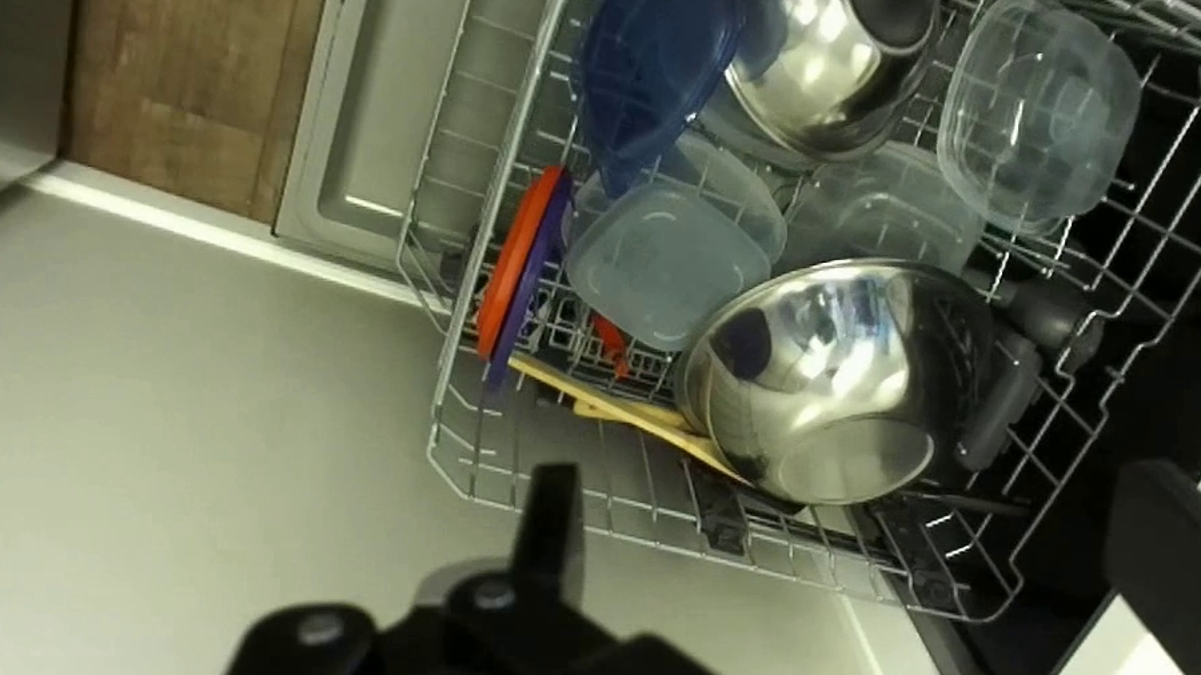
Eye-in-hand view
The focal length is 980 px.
Verify: width of the silver bowl @ column 833, row 372 > 37 centimetres? Answer yes or no.

No.

